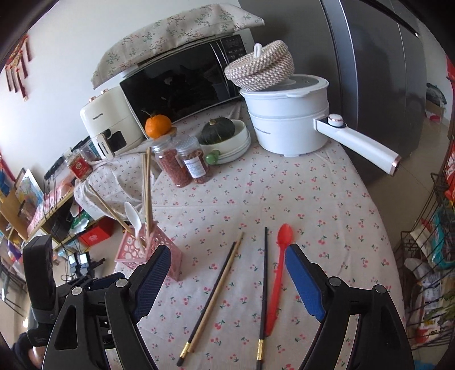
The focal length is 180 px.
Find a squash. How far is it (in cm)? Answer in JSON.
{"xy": [227, 136], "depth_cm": 46.2}
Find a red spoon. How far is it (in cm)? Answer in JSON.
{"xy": [280, 273], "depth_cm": 24.6}
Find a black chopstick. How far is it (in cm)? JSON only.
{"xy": [265, 290], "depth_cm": 23.6}
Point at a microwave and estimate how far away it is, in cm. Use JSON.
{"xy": [182, 82], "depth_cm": 48.0}
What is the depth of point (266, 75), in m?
0.296
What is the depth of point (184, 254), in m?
0.333
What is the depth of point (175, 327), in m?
0.228
